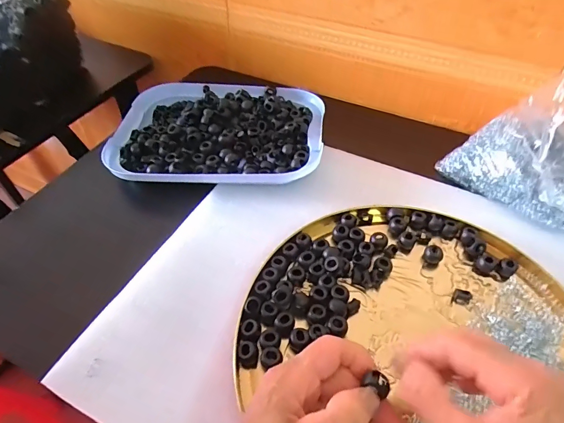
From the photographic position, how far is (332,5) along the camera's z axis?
1.538 ft

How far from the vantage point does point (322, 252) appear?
1.182 ft

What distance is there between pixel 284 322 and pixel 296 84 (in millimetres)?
389

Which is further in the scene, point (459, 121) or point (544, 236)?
point (459, 121)

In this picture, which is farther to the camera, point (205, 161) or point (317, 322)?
point (205, 161)

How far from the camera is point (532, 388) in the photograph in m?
0.180

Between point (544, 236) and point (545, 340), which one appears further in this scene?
point (544, 236)

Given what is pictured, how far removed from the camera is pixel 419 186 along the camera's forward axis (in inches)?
17.67

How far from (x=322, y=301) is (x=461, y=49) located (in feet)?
1.141

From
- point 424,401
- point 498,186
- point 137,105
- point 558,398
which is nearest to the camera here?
point 558,398

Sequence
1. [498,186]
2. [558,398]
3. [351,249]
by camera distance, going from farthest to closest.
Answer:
[498,186], [351,249], [558,398]

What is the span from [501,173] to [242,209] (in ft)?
0.929

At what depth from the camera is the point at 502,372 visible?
0.191 metres

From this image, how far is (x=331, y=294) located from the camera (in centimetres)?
33.3

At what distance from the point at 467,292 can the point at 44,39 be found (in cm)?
57.2

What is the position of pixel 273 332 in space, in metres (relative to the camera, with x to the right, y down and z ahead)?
(-0.007, 0.100, 0.310)

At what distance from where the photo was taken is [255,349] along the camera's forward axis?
0.301 m

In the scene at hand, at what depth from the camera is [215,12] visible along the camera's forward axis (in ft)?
1.772

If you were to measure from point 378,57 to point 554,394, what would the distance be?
0.435 m

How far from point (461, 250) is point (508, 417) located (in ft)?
0.721

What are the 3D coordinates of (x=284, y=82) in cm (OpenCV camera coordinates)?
(0.4, -19.9, 57.9)

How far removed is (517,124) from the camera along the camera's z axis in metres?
0.418

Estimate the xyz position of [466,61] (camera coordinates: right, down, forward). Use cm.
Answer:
(22.5, -18.3, 45.8)
